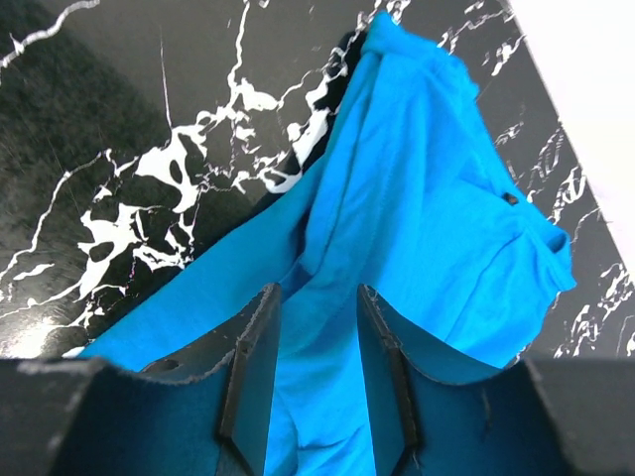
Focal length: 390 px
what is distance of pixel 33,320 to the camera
14 cm
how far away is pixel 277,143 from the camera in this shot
18 cm
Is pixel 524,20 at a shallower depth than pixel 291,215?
no
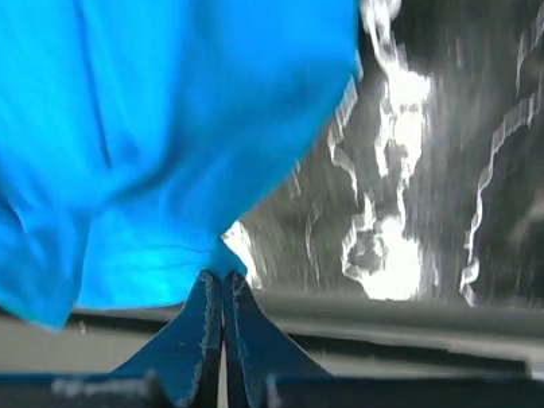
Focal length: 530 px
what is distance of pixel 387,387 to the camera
3 cm
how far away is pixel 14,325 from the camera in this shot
30 cm
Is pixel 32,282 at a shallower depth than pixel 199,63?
no
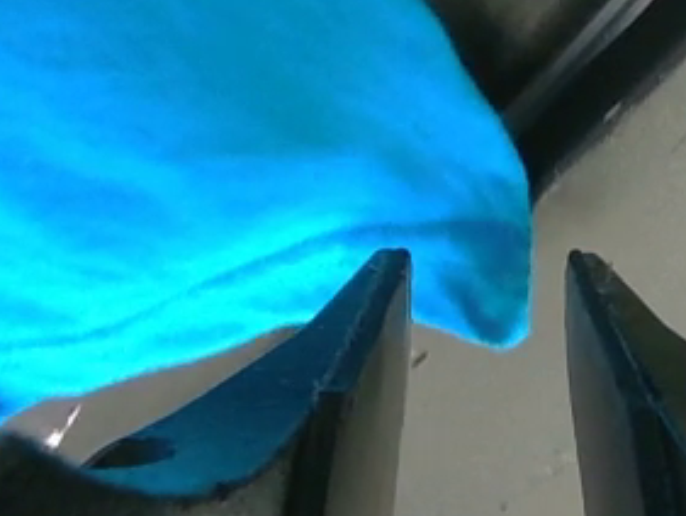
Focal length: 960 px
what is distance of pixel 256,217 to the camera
15 cm
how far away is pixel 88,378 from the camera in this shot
19 cm
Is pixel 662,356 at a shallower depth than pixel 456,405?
yes
